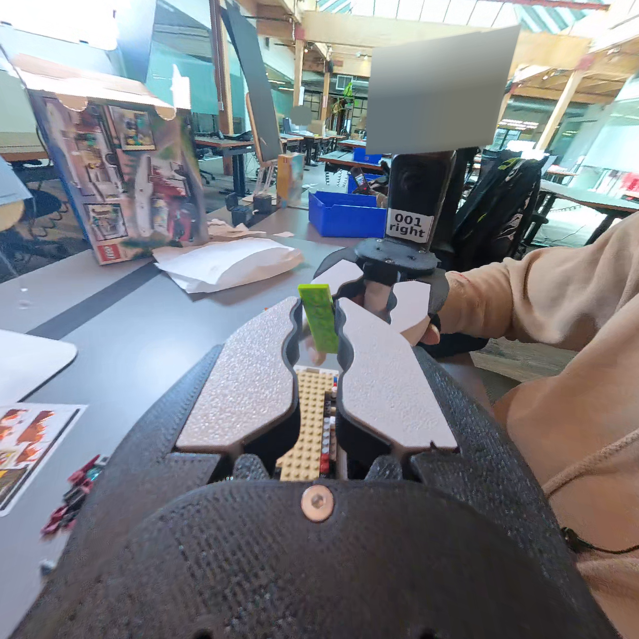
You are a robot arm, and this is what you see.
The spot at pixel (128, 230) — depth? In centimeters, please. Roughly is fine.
Approximately 52 centimeters
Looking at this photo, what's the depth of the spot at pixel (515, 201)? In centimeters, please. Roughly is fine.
Approximately 102 centimeters
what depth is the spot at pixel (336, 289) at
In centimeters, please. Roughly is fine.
Approximately 19 centimeters
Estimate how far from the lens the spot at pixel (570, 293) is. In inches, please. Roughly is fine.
Approximately 13 inches
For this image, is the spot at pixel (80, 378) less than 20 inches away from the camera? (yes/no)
Yes
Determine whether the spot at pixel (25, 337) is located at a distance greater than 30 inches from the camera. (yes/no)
No
